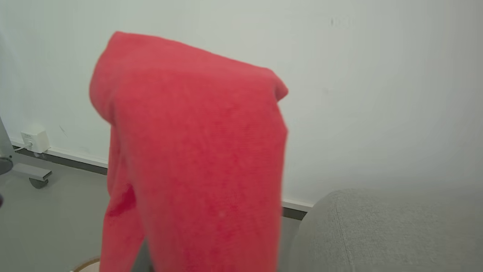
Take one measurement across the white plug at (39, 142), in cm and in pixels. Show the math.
Actual size ≈ 9.8 cm
Opposite edges: (23, 143), (48, 142)
Size in the image = √((48 − 23)² + (143 − 142)²) = 25 px
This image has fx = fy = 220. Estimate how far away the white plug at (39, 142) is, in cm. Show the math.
Depth = focal length × actual size ÷ size in the image = 220 × 9.8 ÷ 25 = 86.2 cm
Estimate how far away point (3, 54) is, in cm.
80.9
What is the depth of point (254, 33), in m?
0.540
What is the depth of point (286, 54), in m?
0.538
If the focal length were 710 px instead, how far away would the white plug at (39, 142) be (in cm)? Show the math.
Depth = focal length × actual size ÷ size in the image = 710 × 9.8 ÷ 25 = 278.3 cm
